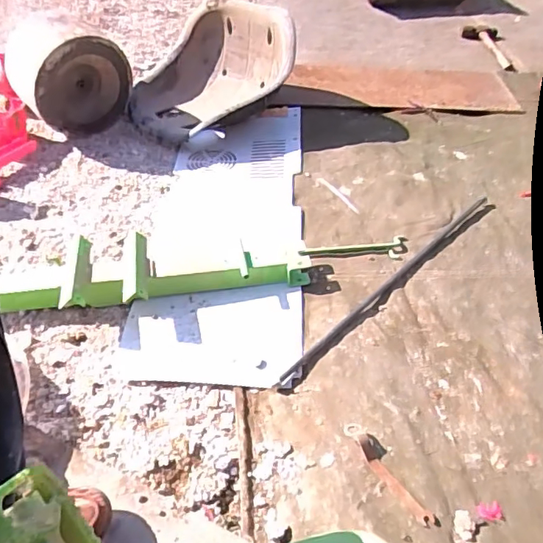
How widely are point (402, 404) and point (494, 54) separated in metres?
1.231

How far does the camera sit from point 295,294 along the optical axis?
0.927 m

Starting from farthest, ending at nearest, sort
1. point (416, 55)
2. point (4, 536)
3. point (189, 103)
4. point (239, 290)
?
point (416, 55)
point (189, 103)
point (239, 290)
point (4, 536)

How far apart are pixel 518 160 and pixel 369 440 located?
784 mm

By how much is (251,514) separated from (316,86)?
1117 mm

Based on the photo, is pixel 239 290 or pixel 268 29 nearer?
pixel 239 290

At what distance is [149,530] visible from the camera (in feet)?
2.154

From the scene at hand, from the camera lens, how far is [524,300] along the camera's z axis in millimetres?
919

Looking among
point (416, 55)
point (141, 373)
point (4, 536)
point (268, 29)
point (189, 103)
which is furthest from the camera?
point (416, 55)

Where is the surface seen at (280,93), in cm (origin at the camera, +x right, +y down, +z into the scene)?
(2.4, -45.5, 137.3)

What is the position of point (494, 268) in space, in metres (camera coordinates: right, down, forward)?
(0.404, -0.005, 0.970)

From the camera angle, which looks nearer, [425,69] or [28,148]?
[28,148]

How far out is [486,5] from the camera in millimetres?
1796

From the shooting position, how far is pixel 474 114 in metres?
1.337

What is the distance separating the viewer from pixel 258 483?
0.704 meters

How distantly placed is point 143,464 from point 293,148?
78.0 centimetres

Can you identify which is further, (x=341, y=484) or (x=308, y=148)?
(x=308, y=148)

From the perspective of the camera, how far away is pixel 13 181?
1.188 m

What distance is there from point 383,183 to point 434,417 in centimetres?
54.5

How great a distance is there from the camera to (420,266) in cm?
96.7

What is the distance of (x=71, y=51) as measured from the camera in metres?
1.183

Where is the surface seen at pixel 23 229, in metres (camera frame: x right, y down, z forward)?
(-0.497, -0.085, 1.072)

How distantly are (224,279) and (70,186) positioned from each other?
1.601ft
